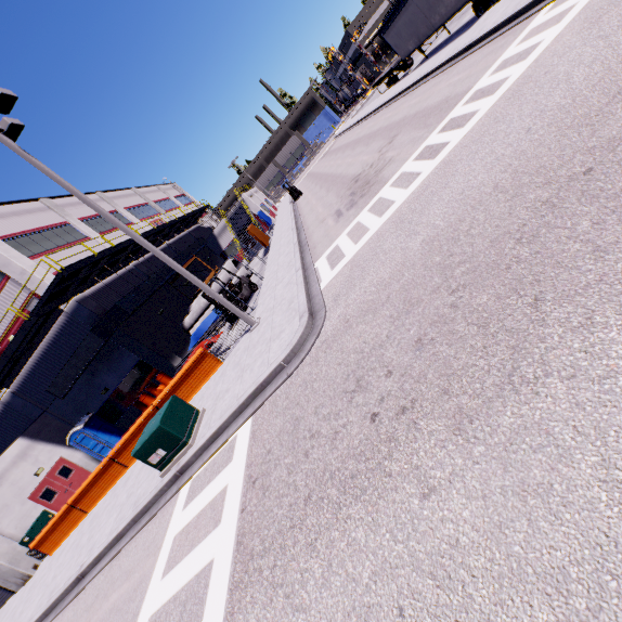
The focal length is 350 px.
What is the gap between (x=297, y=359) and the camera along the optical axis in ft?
26.2

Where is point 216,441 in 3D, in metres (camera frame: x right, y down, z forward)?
(-2.39, 3.27, 8.86)

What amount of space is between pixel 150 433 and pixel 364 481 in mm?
7333

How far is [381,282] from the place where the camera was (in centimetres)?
716

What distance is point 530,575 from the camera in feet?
7.89

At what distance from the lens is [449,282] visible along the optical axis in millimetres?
5259

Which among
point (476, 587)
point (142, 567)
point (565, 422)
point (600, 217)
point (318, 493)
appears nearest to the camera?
point (476, 587)

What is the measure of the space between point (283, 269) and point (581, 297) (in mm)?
13073

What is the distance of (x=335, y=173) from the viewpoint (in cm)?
2547

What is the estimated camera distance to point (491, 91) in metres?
9.23

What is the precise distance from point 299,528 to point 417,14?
29.5 m

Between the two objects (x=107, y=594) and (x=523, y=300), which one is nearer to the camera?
(x=523, y=300)

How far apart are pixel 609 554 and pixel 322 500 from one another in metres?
3.01

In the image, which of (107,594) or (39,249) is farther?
(39,249)

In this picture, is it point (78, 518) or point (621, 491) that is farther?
point (78, 518)

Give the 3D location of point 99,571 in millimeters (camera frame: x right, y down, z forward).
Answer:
(-5875, 7207, 9889)

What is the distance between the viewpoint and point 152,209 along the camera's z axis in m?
40.2

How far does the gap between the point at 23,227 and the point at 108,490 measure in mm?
17539

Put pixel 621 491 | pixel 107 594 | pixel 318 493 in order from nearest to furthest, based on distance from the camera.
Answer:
pixel 621 491 < pixel 318 493 < pixel 107 594

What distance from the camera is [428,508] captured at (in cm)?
328

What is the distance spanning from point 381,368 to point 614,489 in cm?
308

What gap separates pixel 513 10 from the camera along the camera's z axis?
470 inches

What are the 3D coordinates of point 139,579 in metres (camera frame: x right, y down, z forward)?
(-3.61, 5.62, 7.50)
